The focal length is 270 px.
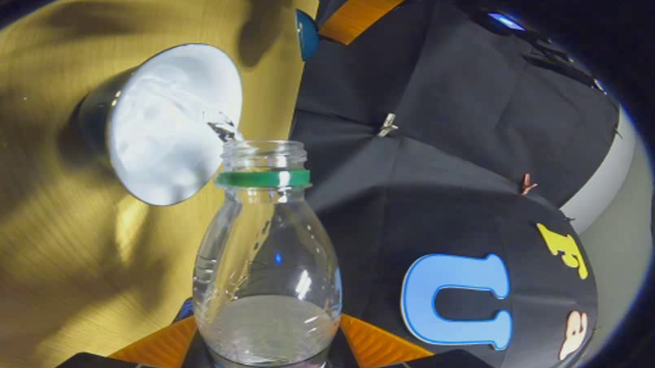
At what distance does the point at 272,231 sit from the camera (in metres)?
0.090

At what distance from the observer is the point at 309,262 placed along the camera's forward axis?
0.305ft

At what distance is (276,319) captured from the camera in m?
0.084

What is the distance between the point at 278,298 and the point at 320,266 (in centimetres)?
2.1

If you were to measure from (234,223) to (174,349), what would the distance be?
6.6cm

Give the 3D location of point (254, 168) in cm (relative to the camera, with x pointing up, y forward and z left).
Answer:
(0.7, 9.1, 2.5)

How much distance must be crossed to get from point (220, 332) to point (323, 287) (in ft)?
0.150

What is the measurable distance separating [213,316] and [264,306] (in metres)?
0.022

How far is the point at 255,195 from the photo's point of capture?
0.091 m

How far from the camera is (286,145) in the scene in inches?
3.71

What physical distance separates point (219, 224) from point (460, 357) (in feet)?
0.373

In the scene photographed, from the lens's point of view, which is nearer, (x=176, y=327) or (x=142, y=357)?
(x=142, y=357)

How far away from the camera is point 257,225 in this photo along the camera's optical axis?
0.089 m

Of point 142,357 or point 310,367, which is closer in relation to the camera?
point 142,357

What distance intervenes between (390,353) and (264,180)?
9.3 cm

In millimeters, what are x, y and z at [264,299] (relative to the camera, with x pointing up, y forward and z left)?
(-46, 84, 21)

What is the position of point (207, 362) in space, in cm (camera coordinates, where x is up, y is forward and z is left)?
(-9.4, 9.0, 5.2)

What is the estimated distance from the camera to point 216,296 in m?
0.083

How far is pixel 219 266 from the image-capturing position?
0.280 ft

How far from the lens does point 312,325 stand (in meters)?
0.090
